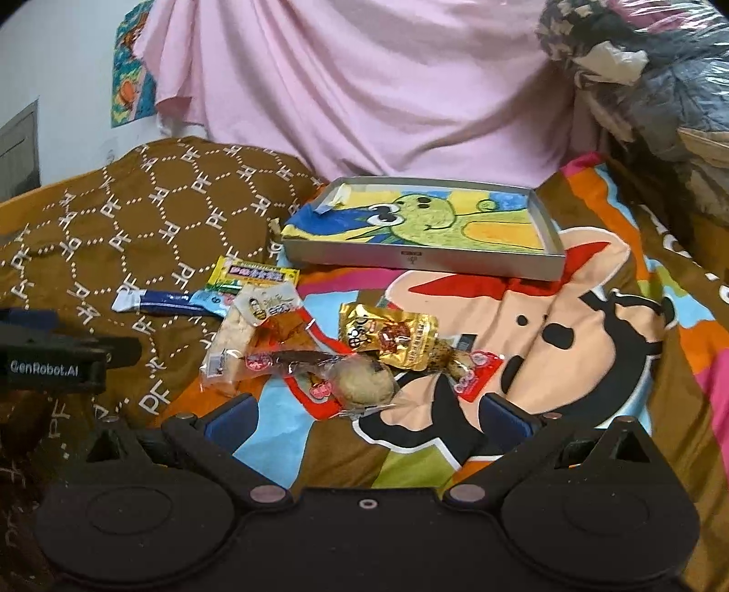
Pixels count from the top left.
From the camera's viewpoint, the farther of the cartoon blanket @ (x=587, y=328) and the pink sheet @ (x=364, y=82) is the pink sheet.
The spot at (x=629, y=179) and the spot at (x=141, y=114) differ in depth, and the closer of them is the spot at (x=629, y=179).
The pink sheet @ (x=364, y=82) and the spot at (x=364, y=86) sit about one centimetre from each other.
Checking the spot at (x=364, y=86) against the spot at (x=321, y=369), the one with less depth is the spot at (x=321, y=369).
